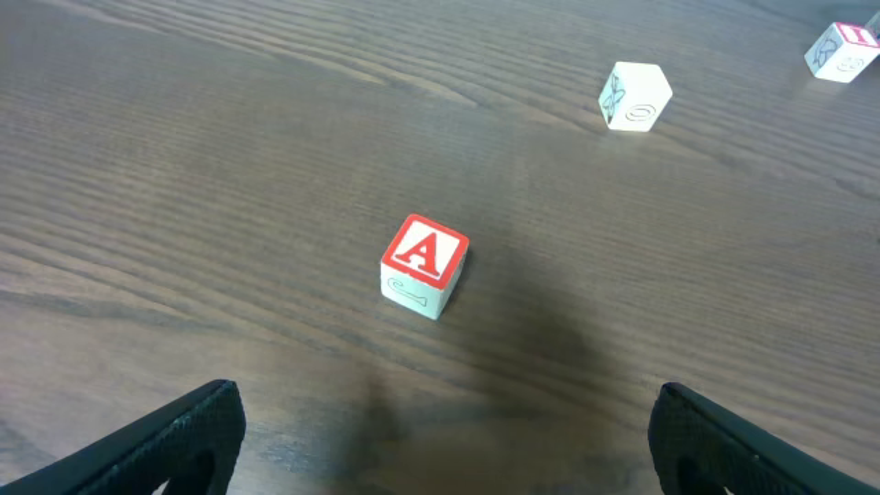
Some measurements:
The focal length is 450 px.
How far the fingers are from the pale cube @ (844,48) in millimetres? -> 426
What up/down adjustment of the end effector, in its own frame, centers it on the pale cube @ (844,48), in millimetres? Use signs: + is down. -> -61
